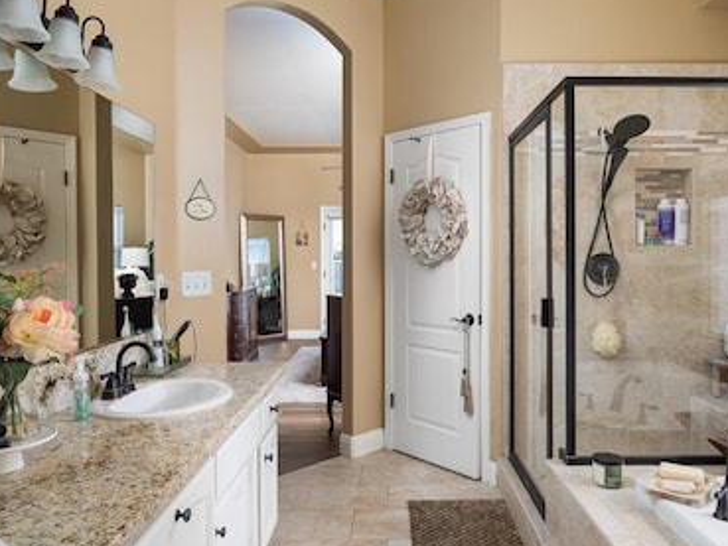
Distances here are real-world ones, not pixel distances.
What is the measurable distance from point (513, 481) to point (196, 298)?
74.7 inches

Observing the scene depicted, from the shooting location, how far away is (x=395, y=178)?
3.45m

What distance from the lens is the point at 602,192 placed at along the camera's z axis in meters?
2.44

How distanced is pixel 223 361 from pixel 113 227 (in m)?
0.97

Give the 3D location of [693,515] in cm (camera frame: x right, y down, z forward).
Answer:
(86, 63, 132)

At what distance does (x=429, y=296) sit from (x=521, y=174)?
3.08 feet

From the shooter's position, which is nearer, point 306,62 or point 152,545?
point 152,545

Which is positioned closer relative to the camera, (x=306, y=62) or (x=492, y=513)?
(x=492, y=513)

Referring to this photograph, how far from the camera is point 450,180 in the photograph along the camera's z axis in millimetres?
3138

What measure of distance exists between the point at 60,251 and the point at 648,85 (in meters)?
2.20

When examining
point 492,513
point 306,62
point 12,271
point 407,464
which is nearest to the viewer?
point 12,271

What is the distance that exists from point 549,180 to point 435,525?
1.73m

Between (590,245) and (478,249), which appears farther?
(478,249)

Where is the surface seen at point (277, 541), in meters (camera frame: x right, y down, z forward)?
(-0.39, 1.23, 2.44)

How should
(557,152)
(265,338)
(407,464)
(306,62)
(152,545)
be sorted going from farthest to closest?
(265,338), (306,62), (407,464), (557,152), (152,545)

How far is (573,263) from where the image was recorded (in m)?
2.07

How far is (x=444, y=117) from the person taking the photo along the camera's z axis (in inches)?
127

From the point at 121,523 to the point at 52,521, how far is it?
0.41 ft

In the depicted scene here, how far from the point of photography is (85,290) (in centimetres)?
188

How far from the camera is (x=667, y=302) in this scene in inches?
98.8

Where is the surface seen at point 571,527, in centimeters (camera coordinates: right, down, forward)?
(67, 82, 166)

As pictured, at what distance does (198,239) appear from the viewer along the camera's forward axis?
2776 mm

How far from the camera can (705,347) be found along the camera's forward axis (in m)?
2.47
